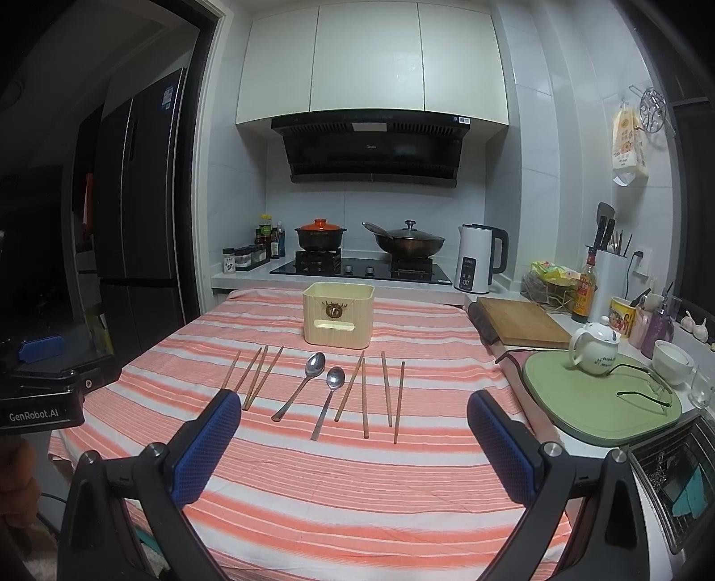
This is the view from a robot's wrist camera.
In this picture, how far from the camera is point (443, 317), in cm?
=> 85.6 centimeters.
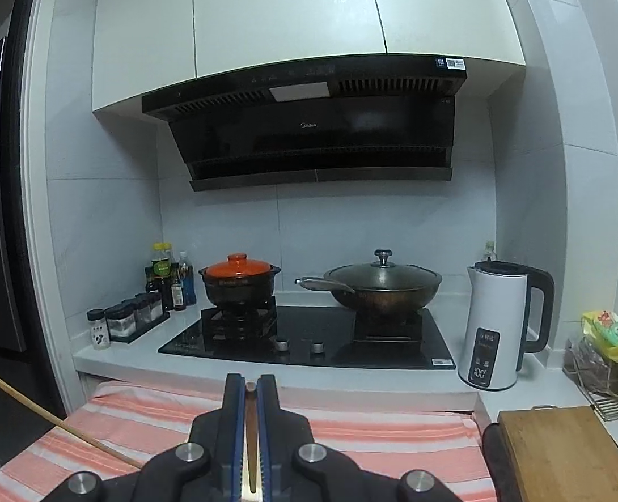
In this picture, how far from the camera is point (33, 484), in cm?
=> 35.7 centimeters.
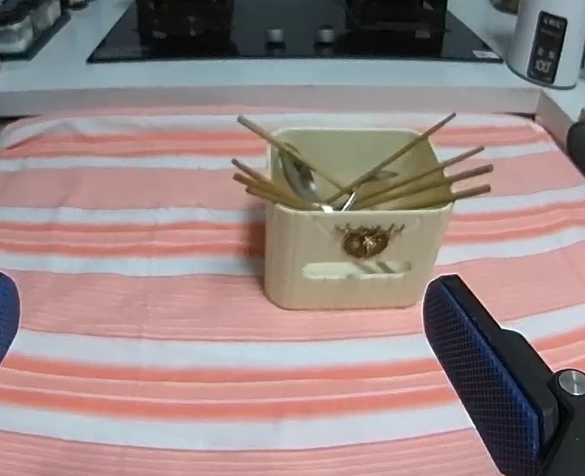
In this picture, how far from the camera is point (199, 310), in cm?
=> 46.1 centimeters.
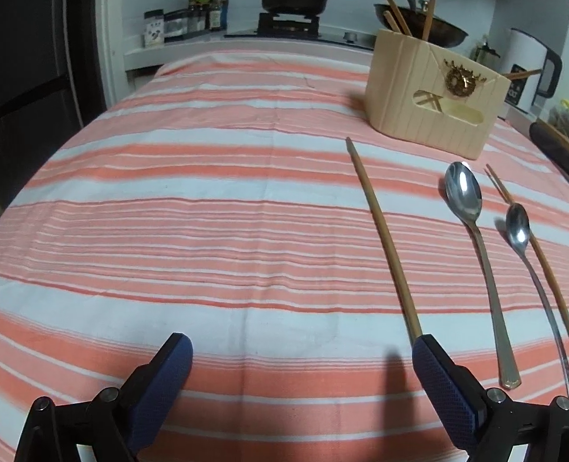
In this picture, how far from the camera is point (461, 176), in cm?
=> 21.0 centimeters.
